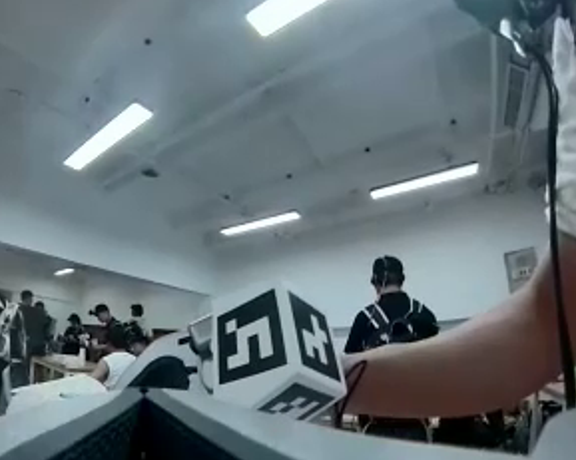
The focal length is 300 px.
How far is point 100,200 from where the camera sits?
3466 mm

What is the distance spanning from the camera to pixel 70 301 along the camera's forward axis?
4.061 metres

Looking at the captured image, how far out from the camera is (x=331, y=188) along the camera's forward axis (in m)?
4.345

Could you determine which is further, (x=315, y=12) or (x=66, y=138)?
(x=66, y=138)

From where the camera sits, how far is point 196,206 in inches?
174.92

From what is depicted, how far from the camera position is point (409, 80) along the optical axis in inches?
111.12

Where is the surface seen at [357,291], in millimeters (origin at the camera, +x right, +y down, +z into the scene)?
(1036, 879, 4664)

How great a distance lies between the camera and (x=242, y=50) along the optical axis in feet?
7.784

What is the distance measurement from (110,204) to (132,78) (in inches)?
76.91

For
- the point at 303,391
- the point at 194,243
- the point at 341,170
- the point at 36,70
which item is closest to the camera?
the point at 303,391

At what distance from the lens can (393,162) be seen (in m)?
3.942

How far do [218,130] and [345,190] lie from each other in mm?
2032

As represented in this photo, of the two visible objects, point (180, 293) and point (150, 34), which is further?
point (180, 293)

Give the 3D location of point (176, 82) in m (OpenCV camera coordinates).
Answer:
(-0.918, -1.384, 2.510)

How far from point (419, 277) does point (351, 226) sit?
1234 mm

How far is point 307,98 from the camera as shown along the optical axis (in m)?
2.920

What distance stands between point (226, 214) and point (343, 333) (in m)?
2.502

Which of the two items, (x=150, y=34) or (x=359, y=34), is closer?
(x=150, y=34)

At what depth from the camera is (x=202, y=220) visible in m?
4.765

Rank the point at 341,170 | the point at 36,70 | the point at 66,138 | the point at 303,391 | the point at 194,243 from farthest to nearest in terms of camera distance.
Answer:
the point at 194,243, the point at 341,170, the point at 66,138, the point at 36,70, the point at 303,391

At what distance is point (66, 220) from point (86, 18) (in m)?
2.352

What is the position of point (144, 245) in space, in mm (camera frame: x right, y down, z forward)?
(-2058, 229, 4075)

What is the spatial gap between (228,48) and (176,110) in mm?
856
